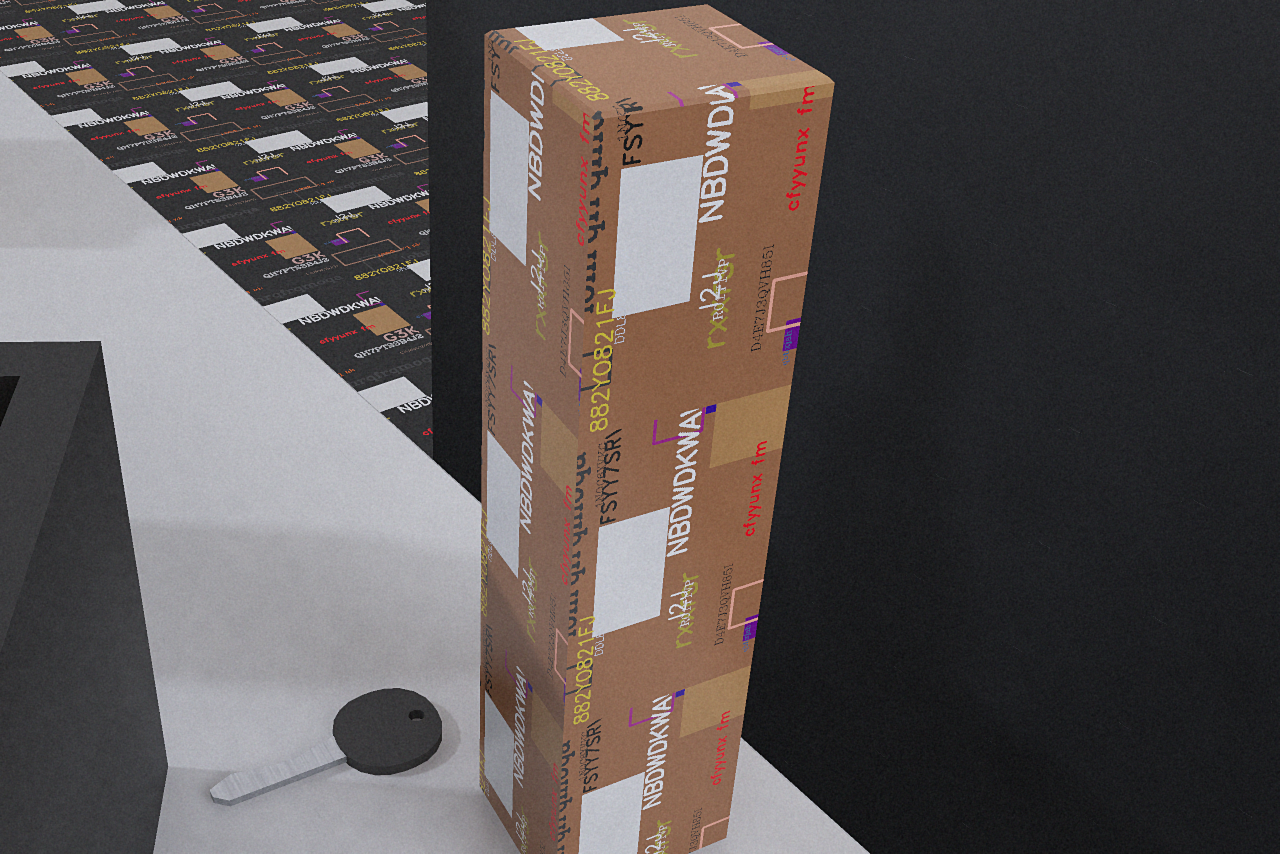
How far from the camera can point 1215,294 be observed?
0.59 metres

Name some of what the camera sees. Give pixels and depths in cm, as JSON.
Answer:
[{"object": "box", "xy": [633, 411], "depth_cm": 26.7}]

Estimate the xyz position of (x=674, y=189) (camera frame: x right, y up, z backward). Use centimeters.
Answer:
(0.6, 3.9, -24.5)

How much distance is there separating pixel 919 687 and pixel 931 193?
0.27m

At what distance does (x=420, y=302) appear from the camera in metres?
1.83

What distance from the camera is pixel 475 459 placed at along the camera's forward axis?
3.721 ft

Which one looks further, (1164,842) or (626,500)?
(1164,842)

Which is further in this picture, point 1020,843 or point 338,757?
point 1020,843

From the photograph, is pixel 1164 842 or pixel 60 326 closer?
pixel 60 326

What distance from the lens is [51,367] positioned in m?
0.29

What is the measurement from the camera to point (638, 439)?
0.27 meters

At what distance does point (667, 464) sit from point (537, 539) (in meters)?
0.03

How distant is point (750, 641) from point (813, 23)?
466 mm

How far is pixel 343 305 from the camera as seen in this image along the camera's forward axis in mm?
1815

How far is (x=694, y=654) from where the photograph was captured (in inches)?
12.28

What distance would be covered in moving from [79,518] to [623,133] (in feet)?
0.41

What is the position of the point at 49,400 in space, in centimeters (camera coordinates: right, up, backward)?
(-11.0, 0.5, -27.8)

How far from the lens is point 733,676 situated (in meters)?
0.32
